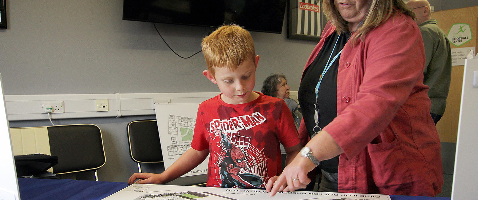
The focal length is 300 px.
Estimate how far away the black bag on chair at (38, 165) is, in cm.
138.4
